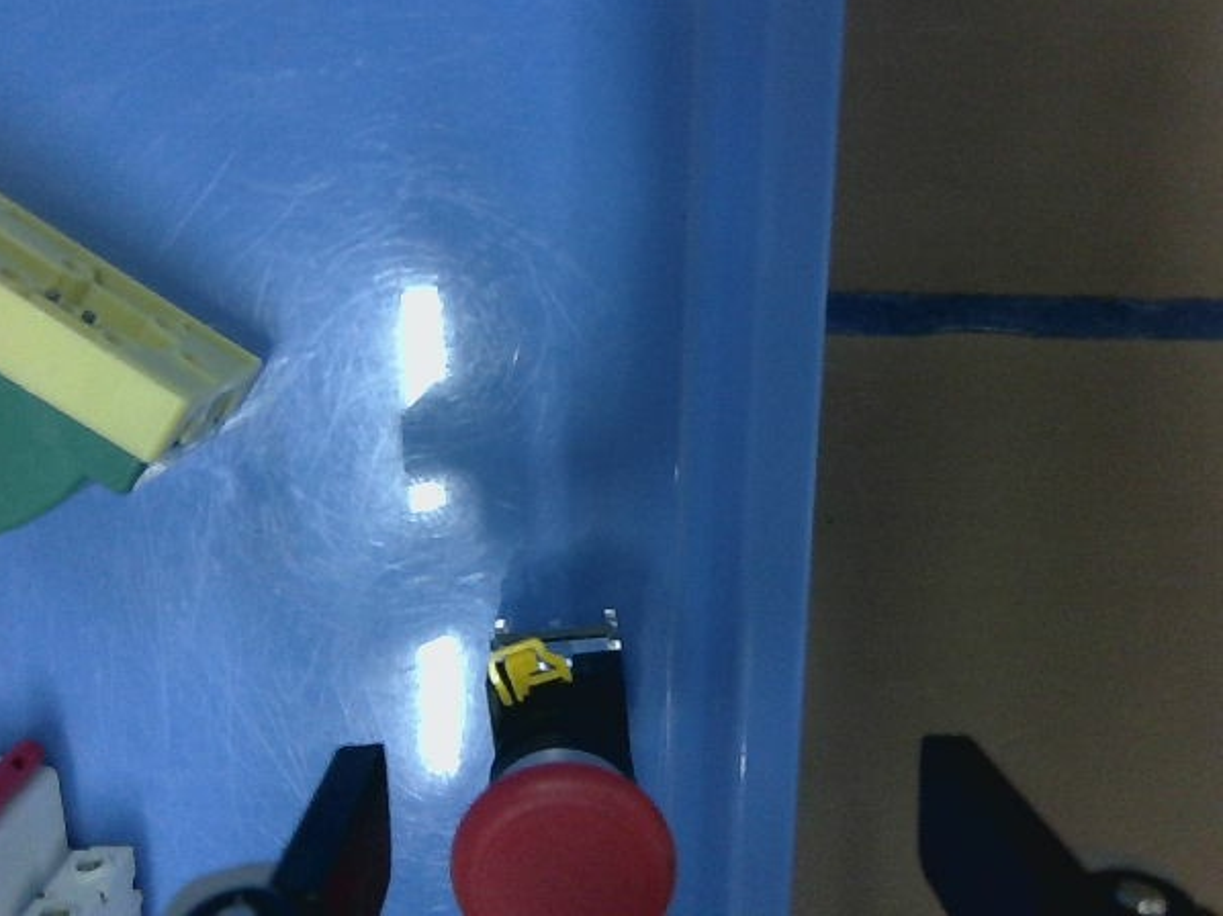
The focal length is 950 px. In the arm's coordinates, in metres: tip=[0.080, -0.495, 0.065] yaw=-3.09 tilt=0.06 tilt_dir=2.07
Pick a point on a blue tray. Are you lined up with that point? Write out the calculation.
Blue tray: pixel (530, 138)
Spot straight below the gripper: (629, 669)
Error right in the picture: about -0.018 m
Error up in the picture: about 0.112 m
Picture right, in the arm's axes = (cos(yaw), sin(yaw)) = (cos(-3.09), sin(-3.09)) = (-0.999, -0.052)
Picture up, in the arm's axes = (-sin(yaw), cos(yaw)) = (0.052, -0.999)
Move = error right * picture right + error up * picture up = -0.018 * (-0.999, -0.052) + 0.112 * (0.052, -0.999) = (0.024, -0.111) m
Target = tip + move = (0.080, -0.495) + (0.024, -0.111) = (0.104, -0.606) m
Length of the move = sqrt(0.024^2 + (-0.111)^2) = 0.114 m
Lined up (within 0.02 m)? 0.114 >= 0.02, so no
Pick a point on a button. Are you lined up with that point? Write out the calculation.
Button: pixel (563, 845)
Spot straight below the gripper: (629, 669)
Error right in the picture: about -0.015 m
Error up in the picture: about -0.011 m
Picture right, in the arm's axes = (cos(yaw), sin(yaw)) = (cos(-3.09), sin(-3.09)) = (-0.999, -0.052)
Picture up, in the arm's axes = (-sin(yaw), cos(yaw)) = (0.052, -0.999)
Move = error right * picture right + error up * picture up = -0.015 * (-0.999, -0.052) + (-0.011) * (0.052, -0.999) = (0.014, 0.012) m
Target = tip + move = (0.080, -0.495) + (0.014, 0.012) = (0.094, -0.483) m
Length of the move = sqrt(0.014^2 + 0.012^2) = 0.018 m
Lined up (within 0.02 m)? 0.018 < 0.02, so yes
